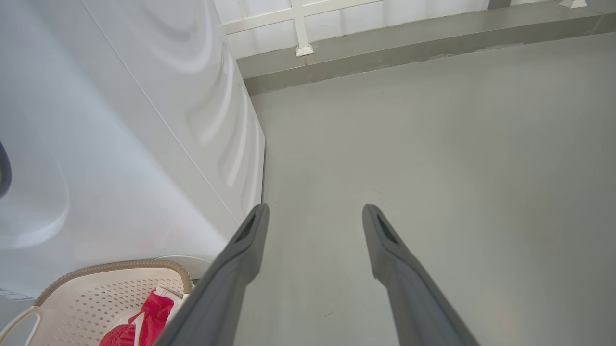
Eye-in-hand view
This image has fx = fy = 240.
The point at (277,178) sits 26.3 inches from the camera.
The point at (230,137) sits 18.6 inches from the camera.
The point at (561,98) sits 26.3 inches from the camera.
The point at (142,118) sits 9.3 inches from the camera.
